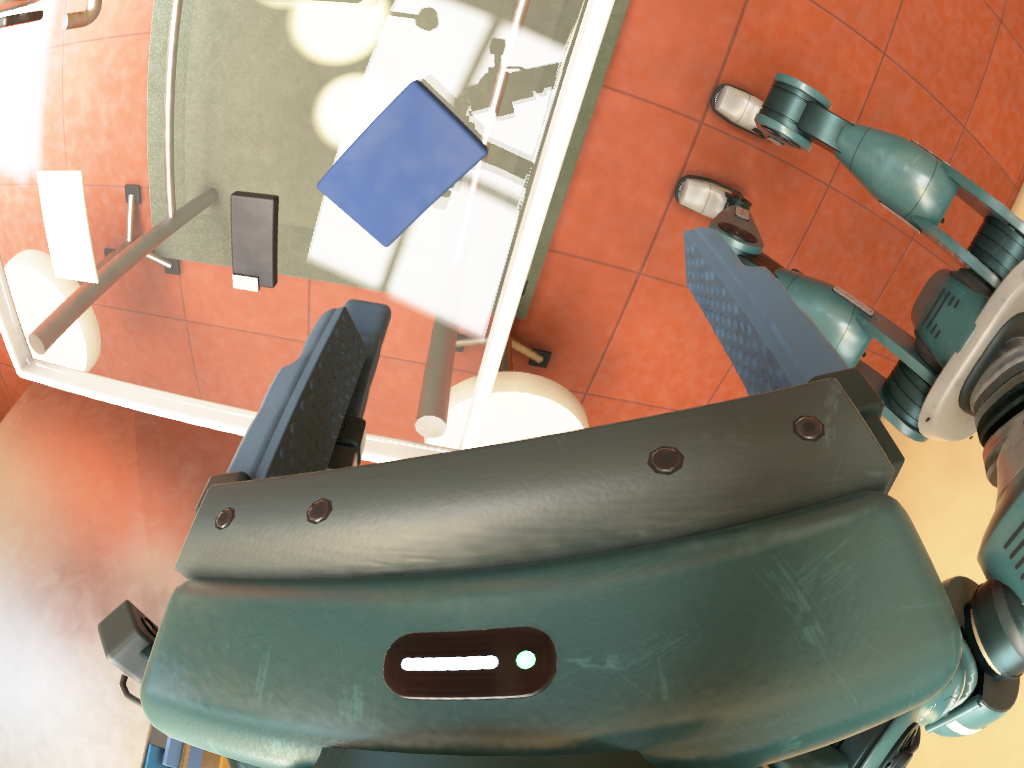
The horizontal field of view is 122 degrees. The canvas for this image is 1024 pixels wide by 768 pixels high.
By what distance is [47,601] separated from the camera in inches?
31.13

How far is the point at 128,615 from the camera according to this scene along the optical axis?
134 mm

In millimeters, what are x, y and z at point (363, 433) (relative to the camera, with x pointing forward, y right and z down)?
(144, -46, 15)

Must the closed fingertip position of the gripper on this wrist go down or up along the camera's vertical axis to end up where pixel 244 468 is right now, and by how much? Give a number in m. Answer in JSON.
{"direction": "down", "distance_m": 0.049}

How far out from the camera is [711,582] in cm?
4.5

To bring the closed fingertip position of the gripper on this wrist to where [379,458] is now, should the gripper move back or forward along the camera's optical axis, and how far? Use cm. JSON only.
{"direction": "forward", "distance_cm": 48.9}

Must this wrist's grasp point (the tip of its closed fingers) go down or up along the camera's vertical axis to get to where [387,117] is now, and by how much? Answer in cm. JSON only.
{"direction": "up", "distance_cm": 18.9}

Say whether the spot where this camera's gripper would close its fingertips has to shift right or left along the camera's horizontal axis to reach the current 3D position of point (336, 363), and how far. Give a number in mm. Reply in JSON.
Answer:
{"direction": "left", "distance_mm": 54}

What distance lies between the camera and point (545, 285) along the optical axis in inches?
51.17

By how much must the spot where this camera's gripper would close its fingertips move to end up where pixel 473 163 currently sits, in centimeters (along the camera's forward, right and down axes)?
(22.4, -3.3, -15.5)

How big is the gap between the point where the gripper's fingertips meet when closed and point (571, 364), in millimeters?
1340

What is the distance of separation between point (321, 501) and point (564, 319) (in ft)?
4.370

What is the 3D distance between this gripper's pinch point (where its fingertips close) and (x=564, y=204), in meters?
1.094

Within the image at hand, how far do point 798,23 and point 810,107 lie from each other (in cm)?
61.1

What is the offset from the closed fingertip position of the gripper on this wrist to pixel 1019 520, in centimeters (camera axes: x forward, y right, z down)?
(8.2, 43.2, 14.6)

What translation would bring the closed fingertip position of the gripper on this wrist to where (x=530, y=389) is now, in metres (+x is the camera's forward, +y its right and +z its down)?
(0.768, 0.035, 0.040)

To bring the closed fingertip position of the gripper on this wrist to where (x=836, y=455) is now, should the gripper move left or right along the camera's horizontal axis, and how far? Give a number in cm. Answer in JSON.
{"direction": "right", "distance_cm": 4.1}

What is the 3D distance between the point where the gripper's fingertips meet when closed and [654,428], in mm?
95

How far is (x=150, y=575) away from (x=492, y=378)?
1.208 m

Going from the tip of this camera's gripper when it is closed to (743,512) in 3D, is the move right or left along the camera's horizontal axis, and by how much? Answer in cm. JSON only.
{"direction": "right", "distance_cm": 2.6}
